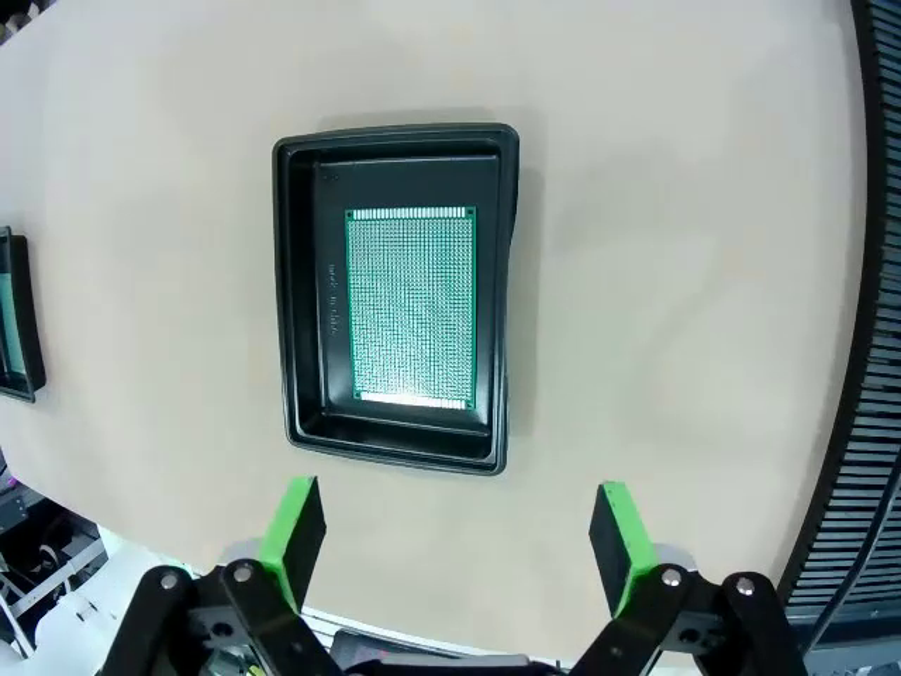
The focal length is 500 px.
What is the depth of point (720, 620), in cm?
8.2
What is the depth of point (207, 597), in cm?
8.8
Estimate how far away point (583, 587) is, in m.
0.32
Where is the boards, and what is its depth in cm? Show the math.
Position in the image: (411, 306)
Opposite edges: (410, 207), (413, 404)
Size in pixels = √((413 - 410)² + (404 - 207)²) = 197 px
Physical size ≈ 11.9 cm
Depth = focal length · physical size / size in pixels = 500 · 11.9 / 197 = 30.2 cm
